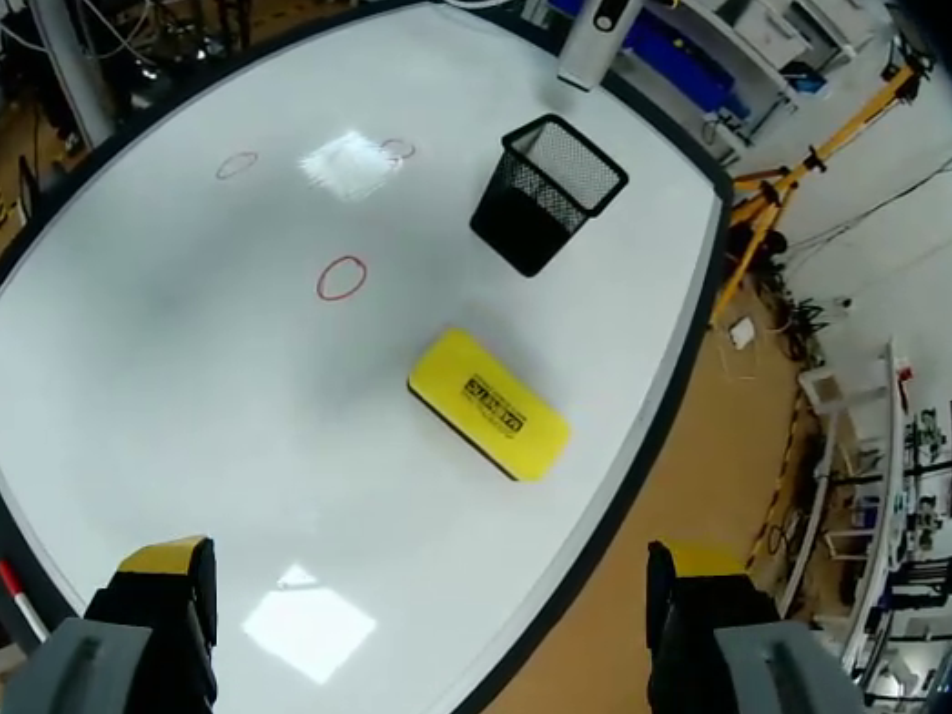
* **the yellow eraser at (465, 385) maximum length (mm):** 109
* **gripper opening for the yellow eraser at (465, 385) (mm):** 50
